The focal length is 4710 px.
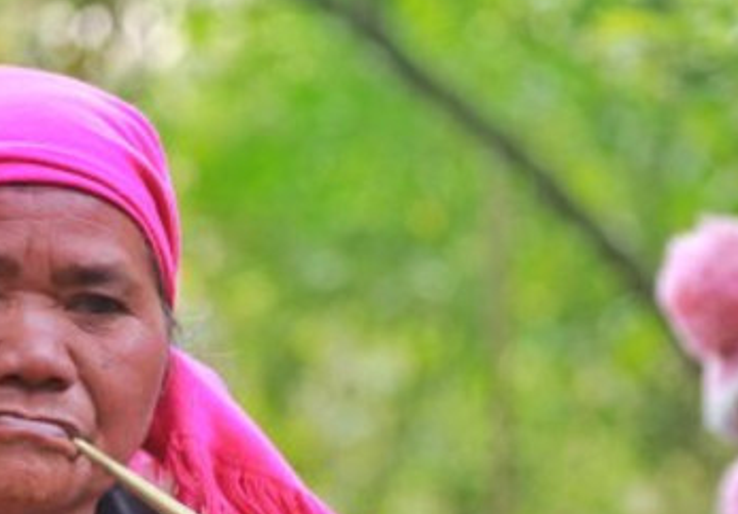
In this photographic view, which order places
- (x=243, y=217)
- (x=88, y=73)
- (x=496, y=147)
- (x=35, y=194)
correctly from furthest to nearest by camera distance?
(x=243, y=217) → (x=496, y=147) → (x=88, y=73) → (x=35, y=194)

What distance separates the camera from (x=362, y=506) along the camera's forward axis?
1453cm

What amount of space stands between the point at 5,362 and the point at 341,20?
27.9 feet

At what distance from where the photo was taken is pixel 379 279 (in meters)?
14.1

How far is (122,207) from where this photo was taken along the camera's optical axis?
3226mm

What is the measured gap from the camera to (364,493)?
14588mm

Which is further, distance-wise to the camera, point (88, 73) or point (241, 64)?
point (241, 64)

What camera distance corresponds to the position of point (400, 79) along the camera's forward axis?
12.1m

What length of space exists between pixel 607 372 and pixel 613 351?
1.00m

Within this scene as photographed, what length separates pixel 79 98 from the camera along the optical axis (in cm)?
328

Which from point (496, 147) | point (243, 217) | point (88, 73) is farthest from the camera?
point (243, 217)

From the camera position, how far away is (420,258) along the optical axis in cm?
1392

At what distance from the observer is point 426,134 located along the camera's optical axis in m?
13.2

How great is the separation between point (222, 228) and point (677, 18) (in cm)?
370

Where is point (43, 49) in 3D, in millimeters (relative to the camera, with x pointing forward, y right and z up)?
(8848, -610, 389)

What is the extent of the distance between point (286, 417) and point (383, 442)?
76 cm

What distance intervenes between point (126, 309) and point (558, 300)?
10.6 m

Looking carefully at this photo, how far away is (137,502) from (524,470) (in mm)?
11560

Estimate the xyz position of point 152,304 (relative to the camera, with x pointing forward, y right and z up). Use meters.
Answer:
(3.26, -0.15, -0.03)

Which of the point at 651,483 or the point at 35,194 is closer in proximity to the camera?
the point at 35,194

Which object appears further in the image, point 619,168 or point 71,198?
point 619,168

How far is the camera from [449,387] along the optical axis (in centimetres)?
1486

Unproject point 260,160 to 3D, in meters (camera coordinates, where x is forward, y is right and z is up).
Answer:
(13.29, -0.31, 0.27)
